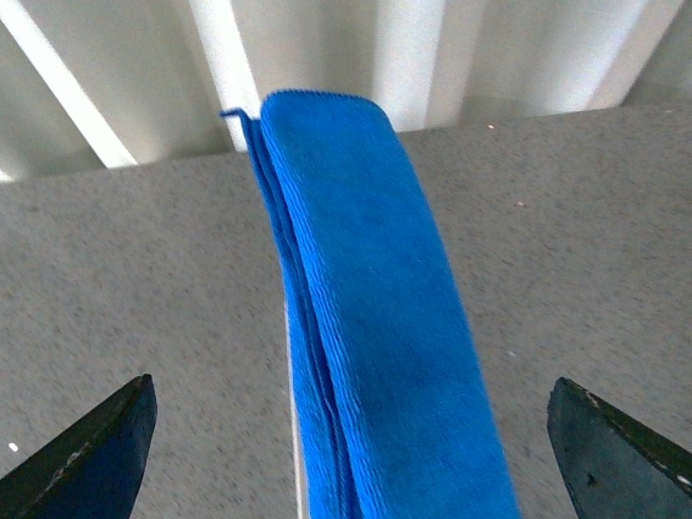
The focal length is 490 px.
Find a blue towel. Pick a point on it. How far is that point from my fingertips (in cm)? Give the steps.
Where the fingertips would meet: pixel (343, 397), depth ≈ 10.2 cm
Blue towel: pixel (411, 489), depth ≈ 18.8 cm
Forward = object depth - fingertip depth = 18.8 - 10.2 = 8.6 cm
Right of the fingertips ≈ 3.4 cm
Down from the fingertips ≈ 5.4 cm
Distance = sqrt(forward^2 + right^2 + down^2) = sqrt(8.6^2 + 3.4^2 + 5.4^2) = 10.7 cm
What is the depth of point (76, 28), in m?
0.362
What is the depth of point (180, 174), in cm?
48.6
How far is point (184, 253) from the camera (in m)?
0.440
